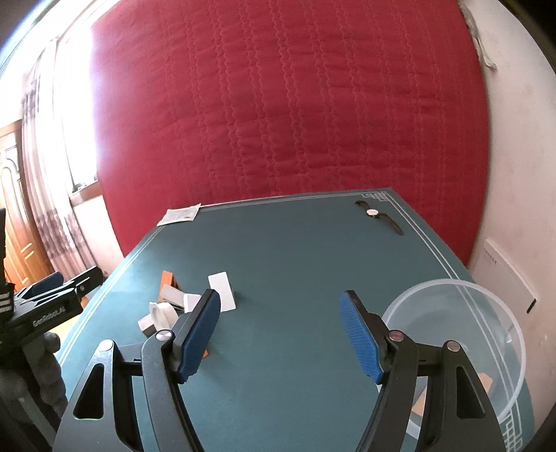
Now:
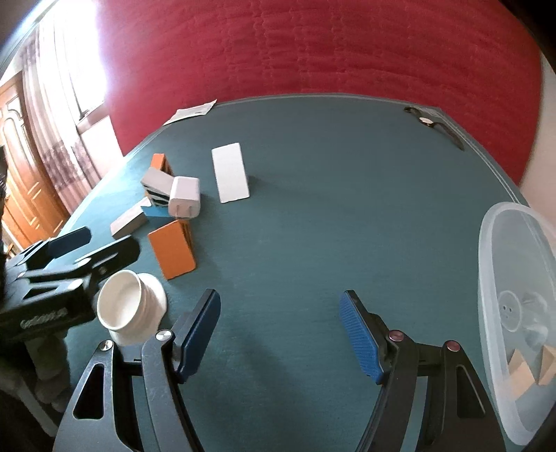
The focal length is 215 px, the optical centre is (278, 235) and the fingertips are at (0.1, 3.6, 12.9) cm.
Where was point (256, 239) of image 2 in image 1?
[243, 338]
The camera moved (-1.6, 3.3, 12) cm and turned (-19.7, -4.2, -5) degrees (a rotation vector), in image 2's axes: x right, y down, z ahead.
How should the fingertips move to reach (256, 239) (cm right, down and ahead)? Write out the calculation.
Same point in image 1: (243, 338)
Lens distortion: too large to triangulate
Depth by eye ~ 17.0 cm
Right of the camera = (x - centre x) * depth / focal length = (256 - 278) * 17.0 / 215 = -1.7 cm
Down from the camera = (y - centre y) * depth / focal length = (239 - 235) * 17.0 / 215 = 0.3 cm
From the fingertips = (right, down, depth) - fingertips = (-1.7, 0.3, 17.0) - (0.1, 3.6, 12.9) = (-1.8, -3.3, 4.1) cm
Would the fingertips close on that exact spot? no
